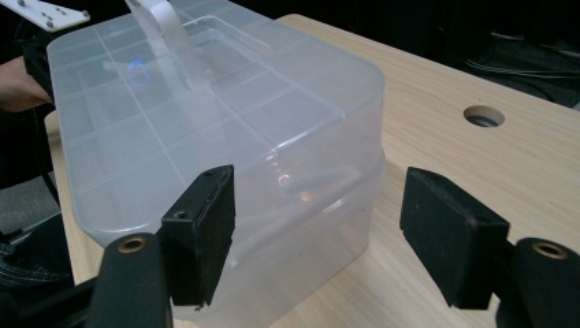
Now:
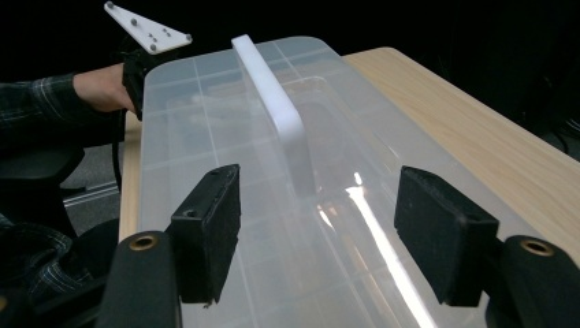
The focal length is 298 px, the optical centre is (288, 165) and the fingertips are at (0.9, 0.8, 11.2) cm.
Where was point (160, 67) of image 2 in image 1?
[60, 38]
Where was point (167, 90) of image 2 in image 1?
[74, 57]
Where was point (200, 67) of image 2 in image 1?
[99, 32]
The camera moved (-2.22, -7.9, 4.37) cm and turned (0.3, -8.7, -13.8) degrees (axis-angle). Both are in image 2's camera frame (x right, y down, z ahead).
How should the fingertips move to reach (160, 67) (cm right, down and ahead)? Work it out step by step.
Same point in image 1: (60, 38)
Lens distortion: small
Corrected for the turn = (60, 38) rotated by (-0.3, 8.7, 13.8) degrees = (157, 10)
Parallax in y = 10 - 67 = -57 px
Pixels from centre = 10 - 165 = -155 px
Depth = (focal length × move down - pixels from centre × move ahead) / parallax = (298 × (-7.9) - (-155) × 4.37) / (-57) = (-2354.2 - (-677.35)) / (-57) = -1676.85 / (-57) = 29.4 cm
Right of the camera = (x - centre x) × depth / focal length = (160 - 288) × 29.4 / 298 = -12.6 cm
Down from the camera = (y - centre y) × depth / focal length = (67 - 165) × 29.4 / 298 = -9.7 cm
Offset = (right, down, depth) - fingertips = (-12.6, -9.7, 29.4) - (0.9, 0.8, 11.2) = (-13.5, -10.5, 18.2) cm
Between the fingers? no
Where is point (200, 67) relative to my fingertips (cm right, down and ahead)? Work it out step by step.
Same point in image 1: (99, 32)
Lens distortion: small
Corrected for the turn = (99, 32) rotated by (-0.3, 8.7, 13.8) degrees = (190, 10)
Parallax in y = 10 - 67 = -57 px
Pixels from centre = 10 - 165 = -155 px
Depth = (focal length × move down - pixels from centre × move ahead) / parallax = (298 × (-7.9) - (-155) × 4.37) / (-57) = (-2354.2 - (-677.35)) / (-57) = -1676.85 / (-57) = 29.4 cm
Right of the camera = (x - centre x) × depth / focal length = (200 - 288) × 29.4 / 298 = -8.7 cm
Down from the camera = (y - centre y) × depth / focal length = (67 - 165) × 29.4 / 298 = -9.7 cm
Offset = (right, down, depth) - fingertips = (-8.7, -9.7, 29.4) - (0.9, 0.8, 11.2) = (-9.6, -10.5, 18.2) cm
Between the fingers? no
